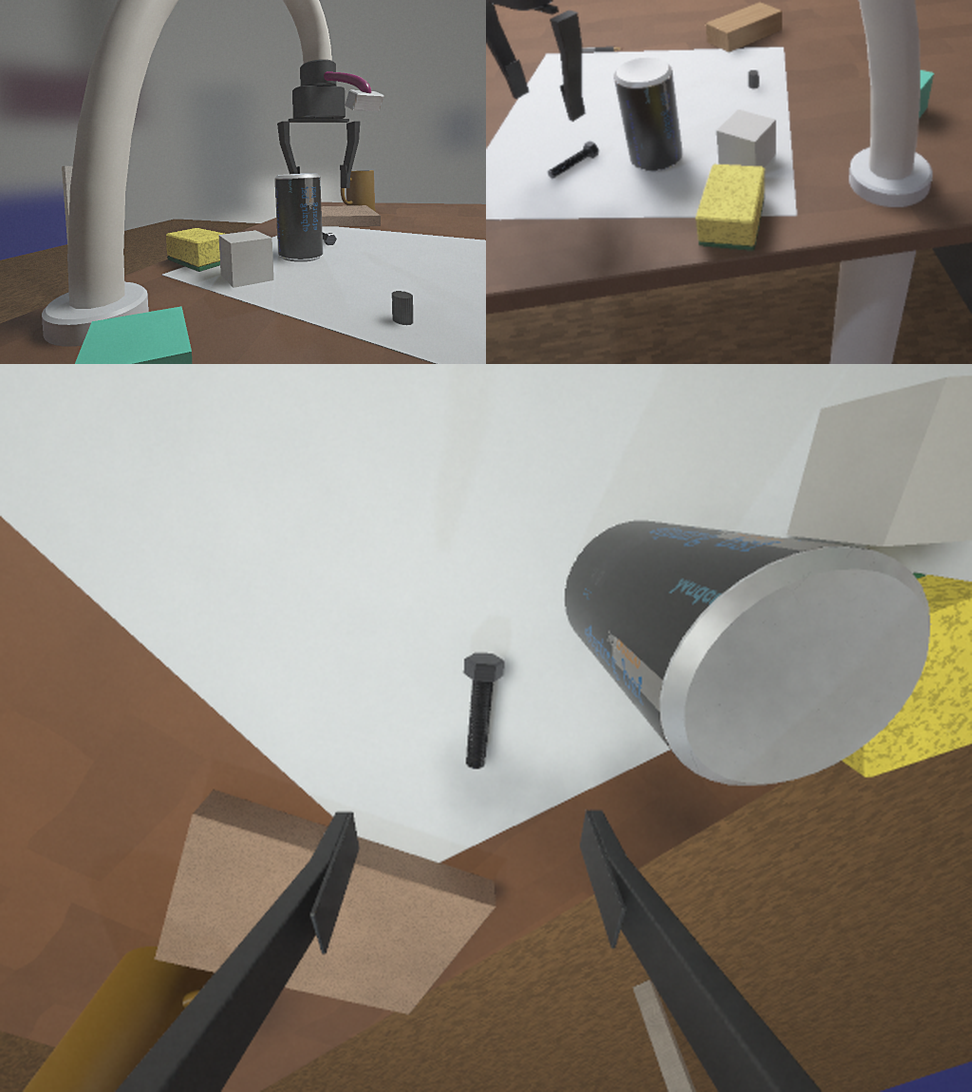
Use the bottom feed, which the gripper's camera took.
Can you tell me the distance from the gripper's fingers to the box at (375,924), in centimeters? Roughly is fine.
19cm.
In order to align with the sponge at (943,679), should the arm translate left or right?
Right.
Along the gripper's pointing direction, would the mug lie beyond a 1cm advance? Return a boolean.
True
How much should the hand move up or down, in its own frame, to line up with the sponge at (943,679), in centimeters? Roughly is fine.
Up: 4cm.
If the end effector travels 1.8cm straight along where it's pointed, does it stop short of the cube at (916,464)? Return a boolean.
True
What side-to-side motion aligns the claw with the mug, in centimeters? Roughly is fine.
Left: 25cm.
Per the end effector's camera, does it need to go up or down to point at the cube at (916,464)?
Up.
